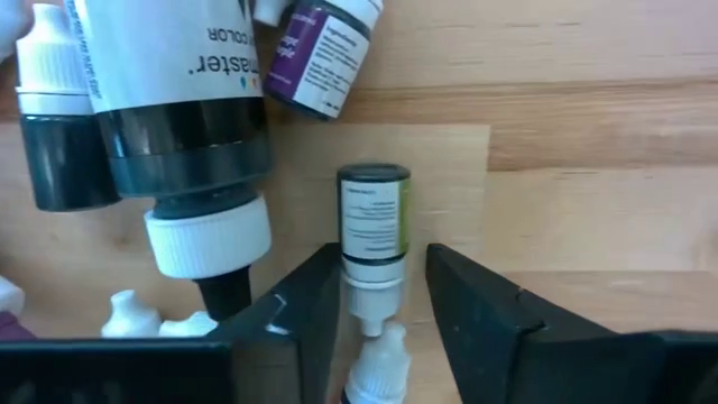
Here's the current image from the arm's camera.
The surface at column 515, row 36 appears at a camera distance of 3.7 in.
Of the surface at column 22, row 156 and the surface at column 232, row 258, the one nearer the lens is the surface at column 232, row 258.
The actual distance between the surface at column 433, row 363 and the surface at column 232, row 258 is close to 3.0 in.
